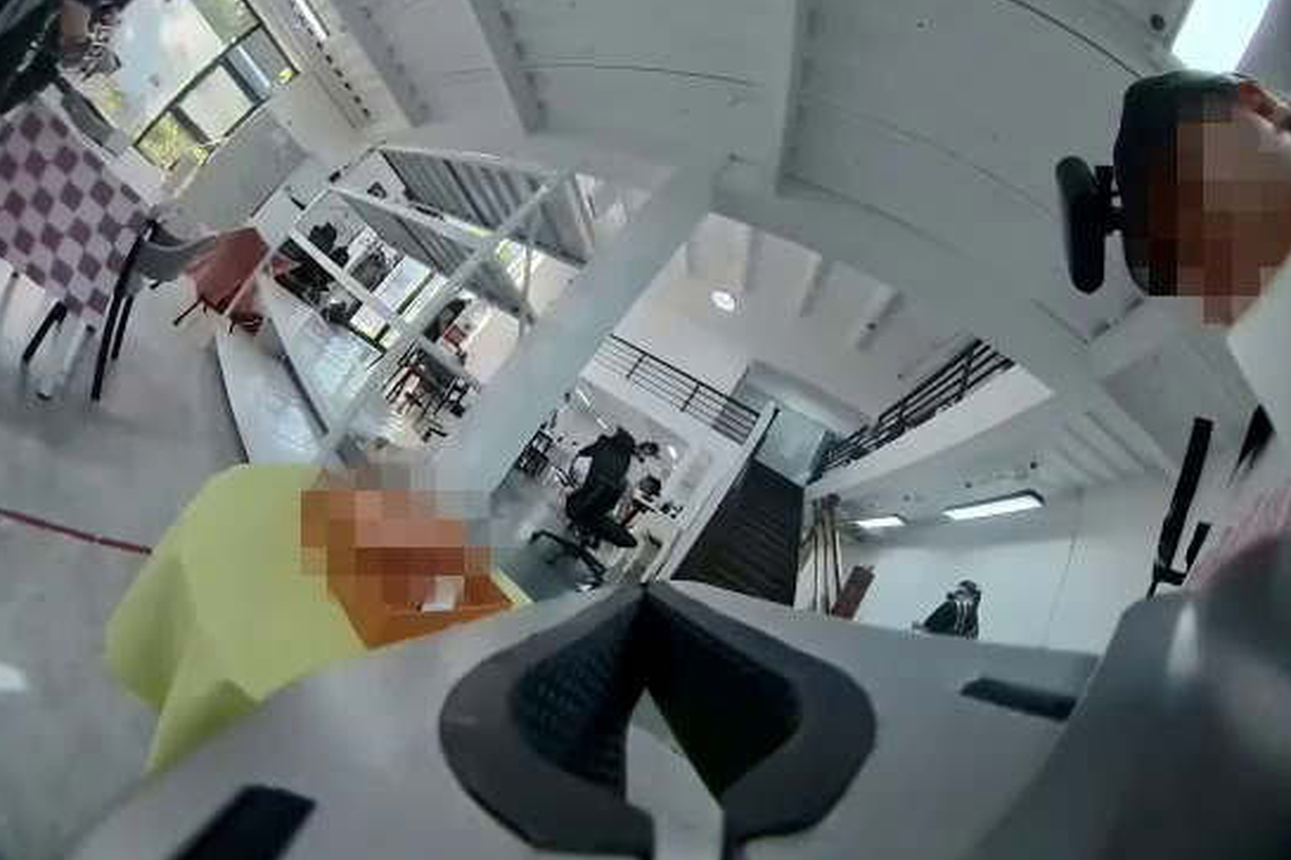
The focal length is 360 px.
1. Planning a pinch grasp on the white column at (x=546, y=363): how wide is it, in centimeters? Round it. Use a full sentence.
The breadth of the white column at (x=546, y=363) is about 28 cm.
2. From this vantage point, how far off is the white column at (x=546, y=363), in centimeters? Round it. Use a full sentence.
The estimated depth of the white column at (x=546, y=363) from the camera is 154 cm.
